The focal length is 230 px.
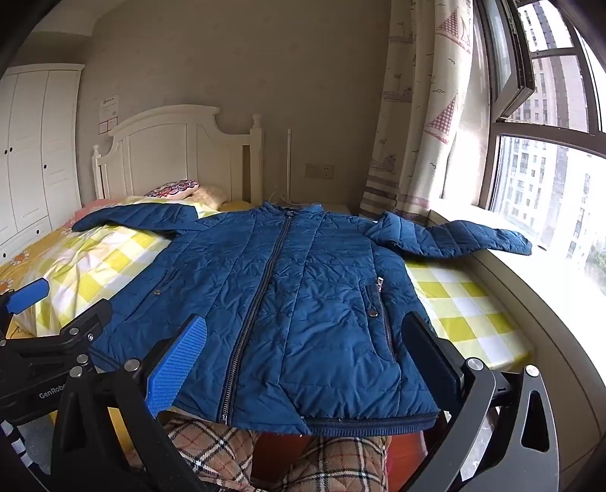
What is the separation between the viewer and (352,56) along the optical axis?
3.352ft

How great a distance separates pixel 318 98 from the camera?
1.18 metres

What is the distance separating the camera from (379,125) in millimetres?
1014

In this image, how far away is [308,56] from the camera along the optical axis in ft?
3.43

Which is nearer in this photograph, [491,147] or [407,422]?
[407,422]

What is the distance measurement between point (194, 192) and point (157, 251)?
85.8 centimetres

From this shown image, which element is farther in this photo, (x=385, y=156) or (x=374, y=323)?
(x=385, y=156)

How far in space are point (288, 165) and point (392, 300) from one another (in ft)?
3.77

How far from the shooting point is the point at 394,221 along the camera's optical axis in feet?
1.82

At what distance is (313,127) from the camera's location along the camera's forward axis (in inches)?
49.59

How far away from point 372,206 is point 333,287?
876 mm

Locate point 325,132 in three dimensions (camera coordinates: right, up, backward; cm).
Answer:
(12.4, 70.6, -126.9)

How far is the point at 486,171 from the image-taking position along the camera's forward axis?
2.673 ft

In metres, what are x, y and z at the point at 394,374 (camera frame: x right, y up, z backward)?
(0.092, -0.129, -0.206)

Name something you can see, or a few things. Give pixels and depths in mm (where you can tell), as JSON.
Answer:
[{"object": "sailboat-print curtain", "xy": [417, 114], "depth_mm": 619}, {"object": "window ledge", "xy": [549, 303]}]

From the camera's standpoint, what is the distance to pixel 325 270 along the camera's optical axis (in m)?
0.39

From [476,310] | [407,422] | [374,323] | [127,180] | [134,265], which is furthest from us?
[127,180]

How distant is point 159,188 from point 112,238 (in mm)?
929
